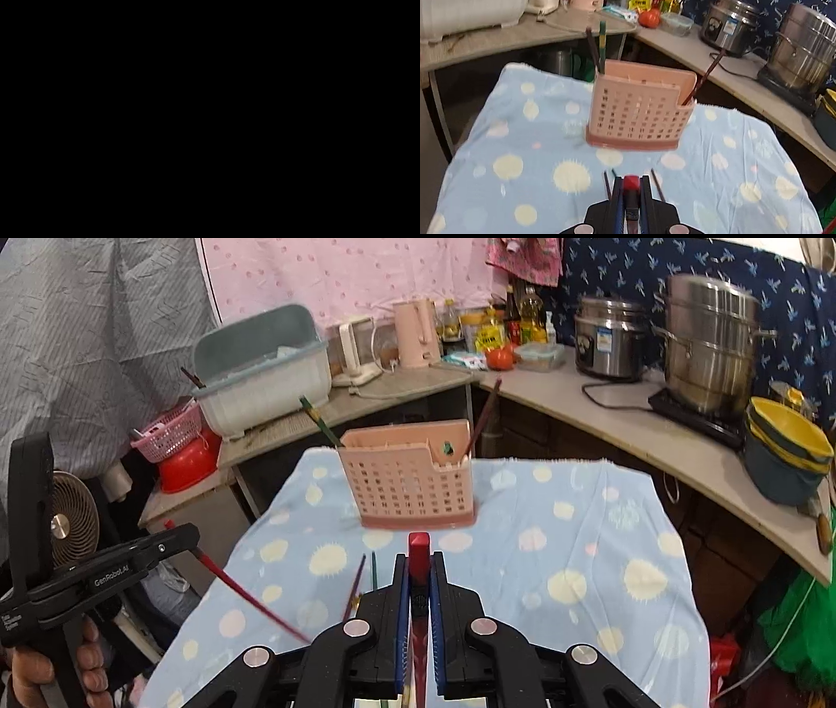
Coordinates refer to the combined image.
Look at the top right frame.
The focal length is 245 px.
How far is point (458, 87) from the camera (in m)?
0.864
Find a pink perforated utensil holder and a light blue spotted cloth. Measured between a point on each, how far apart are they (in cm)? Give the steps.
Pink perforated utensil holder: at (639, 111), depth ≈ 40.9 cm
Light blue spotted cloth: at (730, 180), depth ≈ 44.6 cm
Offset across the image ≈ 22.7 cm
Depth offset = 44.6 - 40.9 = 3.7 cm
Distance = √(offset across the image² + depth offset²) = √(22.7² + 3.7²) = 23.0 cm
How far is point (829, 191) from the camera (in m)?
0.671
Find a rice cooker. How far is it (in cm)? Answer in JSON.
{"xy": [734, 25], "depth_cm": 94.9}
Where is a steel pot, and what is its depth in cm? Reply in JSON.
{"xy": [809, 49], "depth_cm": 67.9}
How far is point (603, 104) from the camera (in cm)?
39.7
